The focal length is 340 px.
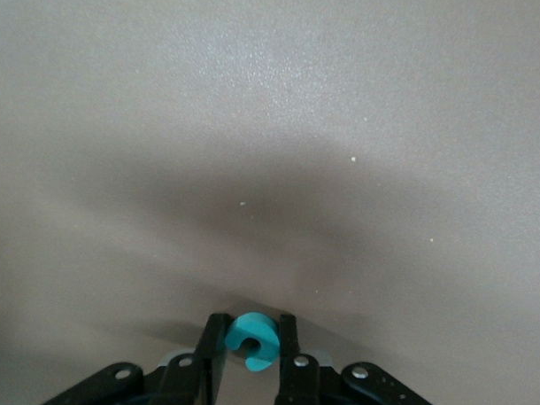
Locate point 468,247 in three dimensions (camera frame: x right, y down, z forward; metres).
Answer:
(0.085, 0.019, 0.145)

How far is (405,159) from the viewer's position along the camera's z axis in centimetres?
13.9

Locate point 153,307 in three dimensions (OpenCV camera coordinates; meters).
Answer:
(-0.052, 0.047, 0.153)

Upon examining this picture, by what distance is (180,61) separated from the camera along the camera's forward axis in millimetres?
134

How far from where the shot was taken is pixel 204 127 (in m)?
0.138

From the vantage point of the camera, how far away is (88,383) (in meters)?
0.105

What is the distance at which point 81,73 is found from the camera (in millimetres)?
136

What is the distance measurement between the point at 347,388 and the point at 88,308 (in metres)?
0.117

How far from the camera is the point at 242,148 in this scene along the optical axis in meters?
0.140

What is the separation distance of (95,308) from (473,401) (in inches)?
7.13

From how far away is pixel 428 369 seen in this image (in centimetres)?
15.6

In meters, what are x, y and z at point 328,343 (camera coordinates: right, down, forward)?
(0.027, 0.064, 0.155)

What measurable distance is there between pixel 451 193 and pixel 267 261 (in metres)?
0.082

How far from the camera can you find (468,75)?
0.435ft

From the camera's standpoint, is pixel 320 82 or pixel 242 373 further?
pixel 242 373

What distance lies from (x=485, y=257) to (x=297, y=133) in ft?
0.319

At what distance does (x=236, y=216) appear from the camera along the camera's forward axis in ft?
0.476

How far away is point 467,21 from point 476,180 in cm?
6.1

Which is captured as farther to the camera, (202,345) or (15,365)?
(15,365)

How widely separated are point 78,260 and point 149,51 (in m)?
0.093
